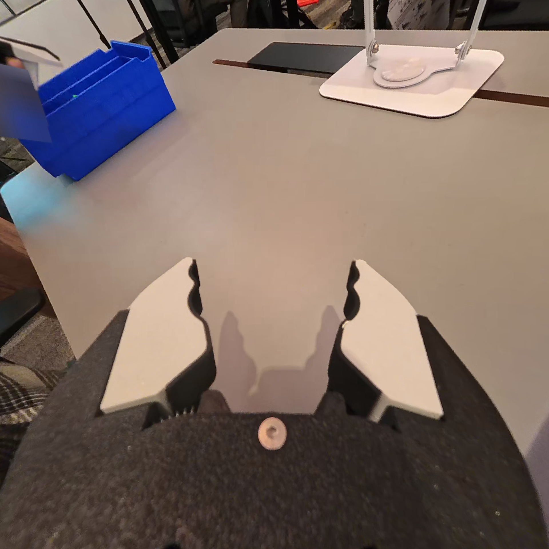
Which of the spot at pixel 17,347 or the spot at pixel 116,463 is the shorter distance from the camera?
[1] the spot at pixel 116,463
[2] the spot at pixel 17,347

1

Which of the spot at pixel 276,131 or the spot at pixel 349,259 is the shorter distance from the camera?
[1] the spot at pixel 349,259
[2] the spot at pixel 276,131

1

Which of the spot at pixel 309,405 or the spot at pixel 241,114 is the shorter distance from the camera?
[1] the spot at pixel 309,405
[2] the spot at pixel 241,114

1

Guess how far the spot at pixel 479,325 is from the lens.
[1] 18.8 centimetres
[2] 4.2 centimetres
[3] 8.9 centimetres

1

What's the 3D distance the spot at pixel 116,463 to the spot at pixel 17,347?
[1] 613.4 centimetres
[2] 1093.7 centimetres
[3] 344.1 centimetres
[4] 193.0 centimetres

4

